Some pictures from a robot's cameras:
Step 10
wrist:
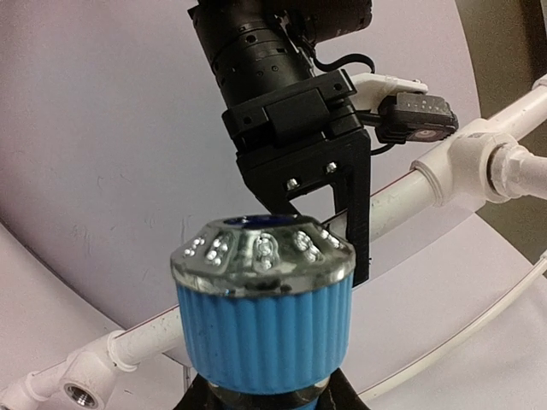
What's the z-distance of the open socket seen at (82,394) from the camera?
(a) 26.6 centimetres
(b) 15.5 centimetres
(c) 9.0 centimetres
(b)
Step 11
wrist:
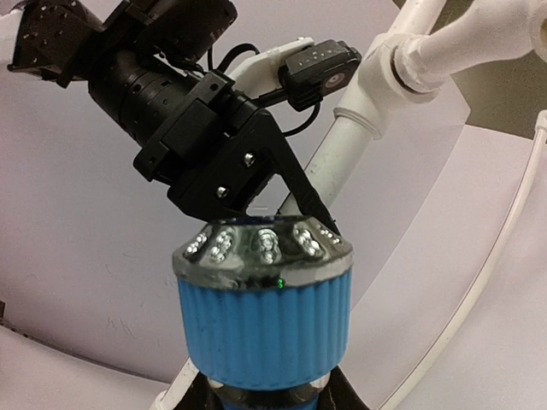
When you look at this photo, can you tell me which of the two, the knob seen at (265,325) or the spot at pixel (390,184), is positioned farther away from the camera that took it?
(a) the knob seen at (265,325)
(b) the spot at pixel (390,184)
(b)
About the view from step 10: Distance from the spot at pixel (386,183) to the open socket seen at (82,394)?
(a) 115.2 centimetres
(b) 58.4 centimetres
(b)
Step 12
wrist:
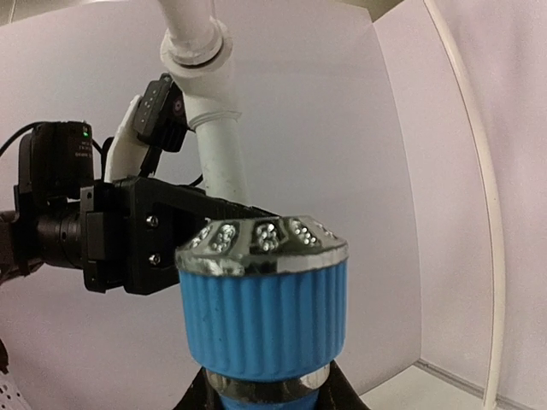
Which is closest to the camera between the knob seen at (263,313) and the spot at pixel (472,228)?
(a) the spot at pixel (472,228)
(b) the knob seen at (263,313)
(b)
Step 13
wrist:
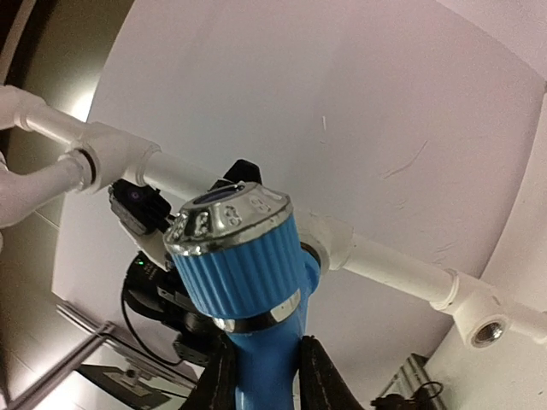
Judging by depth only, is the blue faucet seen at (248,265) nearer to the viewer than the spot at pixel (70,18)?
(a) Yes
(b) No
(a)
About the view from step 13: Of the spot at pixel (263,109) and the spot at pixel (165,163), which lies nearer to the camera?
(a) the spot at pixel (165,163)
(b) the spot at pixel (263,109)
(a)
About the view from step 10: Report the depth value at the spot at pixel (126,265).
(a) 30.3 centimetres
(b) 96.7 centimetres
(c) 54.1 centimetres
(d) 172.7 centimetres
(c)
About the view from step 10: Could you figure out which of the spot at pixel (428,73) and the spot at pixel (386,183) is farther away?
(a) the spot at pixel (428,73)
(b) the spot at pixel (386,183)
(b)
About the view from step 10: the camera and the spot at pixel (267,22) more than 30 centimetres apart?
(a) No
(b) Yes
(a)
